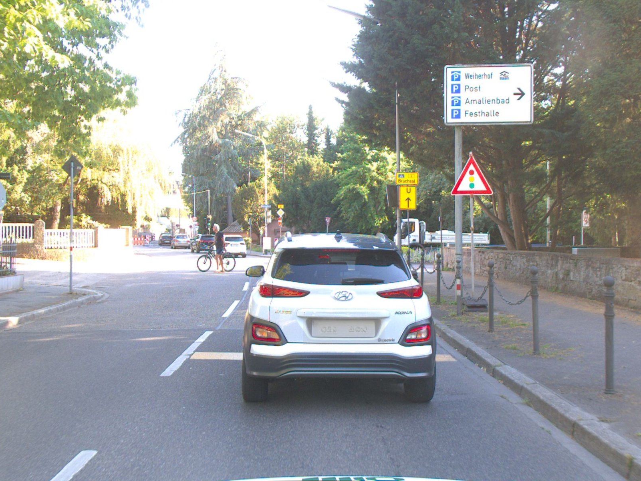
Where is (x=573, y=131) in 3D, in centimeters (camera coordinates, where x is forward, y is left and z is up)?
(1783, -697, 286)

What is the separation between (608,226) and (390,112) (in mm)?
14300

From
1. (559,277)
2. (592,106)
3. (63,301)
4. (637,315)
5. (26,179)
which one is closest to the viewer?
(637,315)

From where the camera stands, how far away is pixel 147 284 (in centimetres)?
2023

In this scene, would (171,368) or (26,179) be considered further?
(26,179)

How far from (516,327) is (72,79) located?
14.3 m

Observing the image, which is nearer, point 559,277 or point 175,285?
point 559,277

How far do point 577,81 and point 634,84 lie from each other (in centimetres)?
204

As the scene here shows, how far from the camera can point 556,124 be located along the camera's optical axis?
63.2 ft

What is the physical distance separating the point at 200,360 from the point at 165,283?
502 inches

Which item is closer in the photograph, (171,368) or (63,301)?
(171,368)

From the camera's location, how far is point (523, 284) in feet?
58.1

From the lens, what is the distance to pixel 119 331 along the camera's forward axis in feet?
34.7

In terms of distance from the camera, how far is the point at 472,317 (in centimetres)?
1149

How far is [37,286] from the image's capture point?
18585 millimetres

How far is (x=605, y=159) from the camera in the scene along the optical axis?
13.4 metres

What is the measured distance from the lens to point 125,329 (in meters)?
10.7

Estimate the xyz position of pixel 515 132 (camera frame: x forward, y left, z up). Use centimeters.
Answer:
(1933, -582, 308)

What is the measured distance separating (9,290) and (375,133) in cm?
1409

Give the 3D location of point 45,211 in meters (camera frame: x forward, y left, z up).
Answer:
(36.45, 15.49, 1.54)

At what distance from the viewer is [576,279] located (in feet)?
48.3

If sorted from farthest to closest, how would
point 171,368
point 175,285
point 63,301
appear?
point 175,285
point 63,301
point 171,368

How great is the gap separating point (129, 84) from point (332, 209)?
4241 cm
